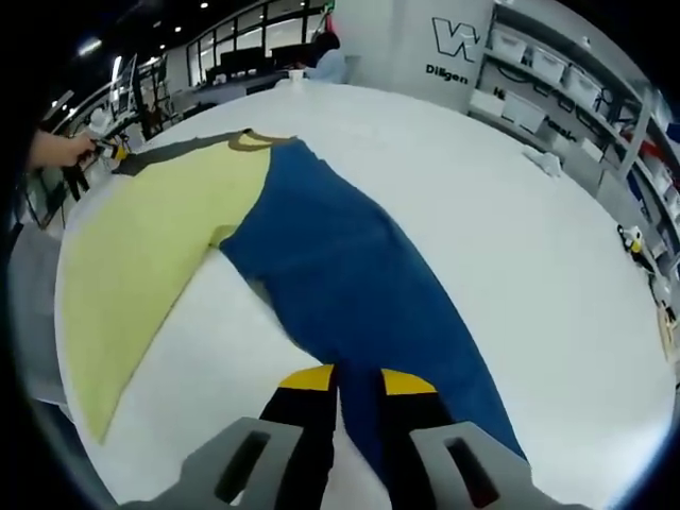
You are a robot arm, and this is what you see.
From the camera, how far is the blue sleeve at (361, 276)? Measure in cm.
Approximately 15.8 centimetres.
How far into the scene is the point at (387, 187), counting from the camera? Measure in cm.
Approximately 23.6 centimetres.
Report the depth value at the point at (193, 372). Measure in cm.
Approximately 10.7 centimetres.
